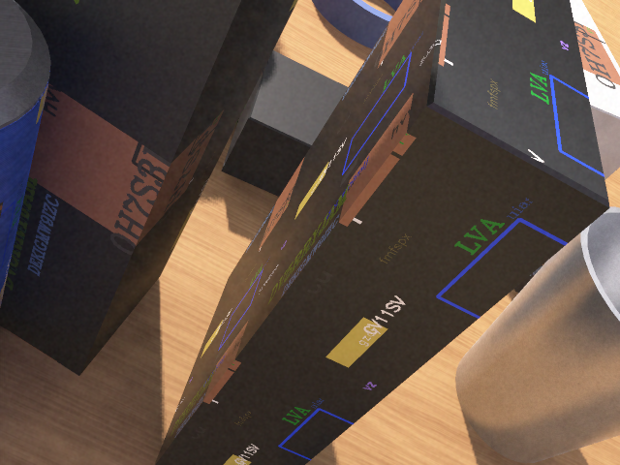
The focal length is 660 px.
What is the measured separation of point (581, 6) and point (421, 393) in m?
0.291

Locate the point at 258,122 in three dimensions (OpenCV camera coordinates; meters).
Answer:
(-0.024, -0.050, 0.302)

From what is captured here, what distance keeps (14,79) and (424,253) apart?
8.4 centimetres

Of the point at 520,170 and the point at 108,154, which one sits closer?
the point at 520,170

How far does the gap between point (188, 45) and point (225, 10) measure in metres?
0.012

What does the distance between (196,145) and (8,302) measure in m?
0.097

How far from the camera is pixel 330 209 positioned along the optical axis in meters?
0.145

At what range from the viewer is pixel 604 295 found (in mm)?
229

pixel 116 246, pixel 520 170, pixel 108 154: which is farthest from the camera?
pixel 116 246

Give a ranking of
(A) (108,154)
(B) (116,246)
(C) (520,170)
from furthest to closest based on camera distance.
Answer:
(B) (116,246) → (A) (108,154) → (C) (520,170)

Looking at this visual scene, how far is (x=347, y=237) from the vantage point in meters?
0.134

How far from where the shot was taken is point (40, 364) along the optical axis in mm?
229

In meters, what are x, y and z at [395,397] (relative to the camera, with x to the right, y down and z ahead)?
(0.037, 0.072, 0.289)

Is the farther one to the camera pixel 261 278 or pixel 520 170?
pixel 261 278

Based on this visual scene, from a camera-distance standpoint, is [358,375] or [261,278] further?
[261,278]

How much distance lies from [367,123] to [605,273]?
0.627ft

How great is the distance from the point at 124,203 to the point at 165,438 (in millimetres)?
100

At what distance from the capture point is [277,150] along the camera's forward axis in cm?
31.2

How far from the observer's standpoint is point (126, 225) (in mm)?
175

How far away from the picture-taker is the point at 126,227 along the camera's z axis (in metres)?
0.175

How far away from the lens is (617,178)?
51.6 centimetres

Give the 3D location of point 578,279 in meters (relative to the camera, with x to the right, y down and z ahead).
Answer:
(0.097, 0.017, 0.239)

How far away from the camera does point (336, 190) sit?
149 millimetres
